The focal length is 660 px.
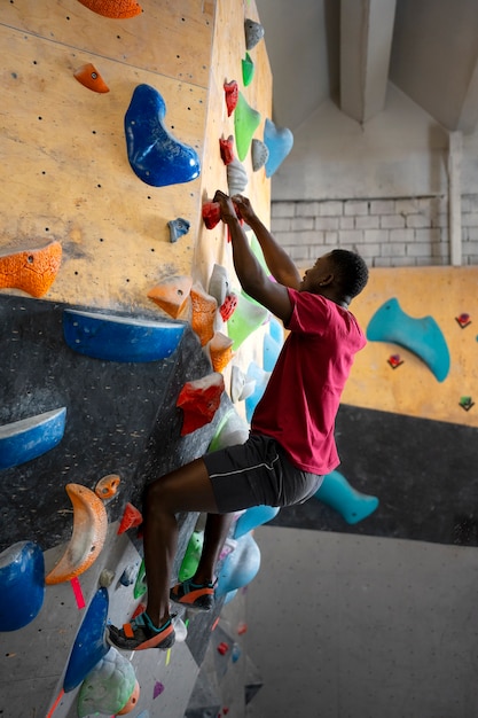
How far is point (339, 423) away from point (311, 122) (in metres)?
2.21

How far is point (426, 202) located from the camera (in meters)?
4.56

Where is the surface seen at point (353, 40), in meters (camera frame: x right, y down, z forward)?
(0.66, -1.84, 3.83)

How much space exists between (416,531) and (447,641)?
70 cm

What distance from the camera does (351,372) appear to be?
14.3 feet

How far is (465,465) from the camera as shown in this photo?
4.20 m

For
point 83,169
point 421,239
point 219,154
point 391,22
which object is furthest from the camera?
point 421,239

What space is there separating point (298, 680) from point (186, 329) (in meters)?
3.57

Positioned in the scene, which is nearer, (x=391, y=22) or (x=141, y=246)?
(x=141, y=246)

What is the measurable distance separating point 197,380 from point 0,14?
2.97 feet

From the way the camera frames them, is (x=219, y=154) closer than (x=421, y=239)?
Yes

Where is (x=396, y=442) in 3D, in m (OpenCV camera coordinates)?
(1.01, 0.54, 4.27)

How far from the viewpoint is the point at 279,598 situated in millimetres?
4379

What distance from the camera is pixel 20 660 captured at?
152 cm

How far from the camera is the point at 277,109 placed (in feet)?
14.9

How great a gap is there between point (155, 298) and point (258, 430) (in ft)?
1.68

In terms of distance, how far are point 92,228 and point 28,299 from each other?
21 centimetres

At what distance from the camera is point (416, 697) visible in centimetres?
416

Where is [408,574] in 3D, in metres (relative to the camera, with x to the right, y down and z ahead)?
(1.08, 1.37, 4.23)

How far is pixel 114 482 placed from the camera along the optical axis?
153 centimetres

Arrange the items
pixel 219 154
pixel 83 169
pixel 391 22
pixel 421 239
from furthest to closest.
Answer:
1. pixel 421 239
2. pixel 391 22
3. pixel 219 154
4. pixel 83 169

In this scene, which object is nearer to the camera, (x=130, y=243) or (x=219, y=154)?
(x=130, y=243)

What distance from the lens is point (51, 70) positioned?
1424 millimetres
